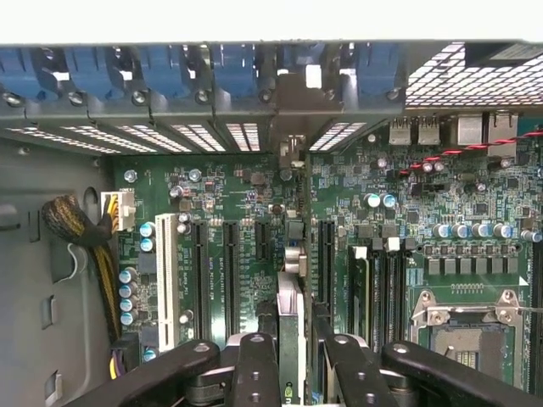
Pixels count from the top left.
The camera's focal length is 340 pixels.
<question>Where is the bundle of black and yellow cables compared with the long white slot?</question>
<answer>The cable bundle is to the left of the long white slot.</answer>
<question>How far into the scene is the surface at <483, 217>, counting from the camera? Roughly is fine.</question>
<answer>approx. 22cm</answer>
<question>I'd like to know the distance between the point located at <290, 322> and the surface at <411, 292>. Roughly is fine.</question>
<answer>approx. 12cm</answer>
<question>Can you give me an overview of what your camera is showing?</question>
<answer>I'm looking into an open metal computer case with a green circuit board full of slots, capacitors and connectors. My dark gripper reaches in from the bottom edge, near a narrow card standing upright in the middle. Vented metal and blue plastic parts run along the top, and a bundle of cables sits on the left.</answer>
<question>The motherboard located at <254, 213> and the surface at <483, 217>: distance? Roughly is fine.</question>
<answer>approx. 15cm</answer>
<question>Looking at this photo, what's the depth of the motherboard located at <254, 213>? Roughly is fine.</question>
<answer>approx. 22cm</answer>
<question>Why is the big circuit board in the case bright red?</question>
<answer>It isn't red; the circuit board is green.</answer>
